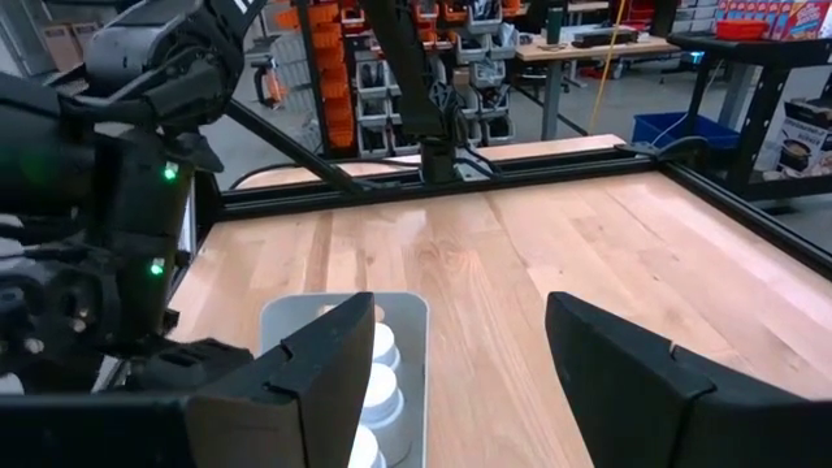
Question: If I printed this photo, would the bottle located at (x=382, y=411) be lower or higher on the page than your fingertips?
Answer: lower

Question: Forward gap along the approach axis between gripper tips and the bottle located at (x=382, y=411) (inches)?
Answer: 4.7 in

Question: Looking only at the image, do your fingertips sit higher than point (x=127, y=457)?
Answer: yes

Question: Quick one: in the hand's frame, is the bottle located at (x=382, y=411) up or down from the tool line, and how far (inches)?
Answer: 5.8 in down

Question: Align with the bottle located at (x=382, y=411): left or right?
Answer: left

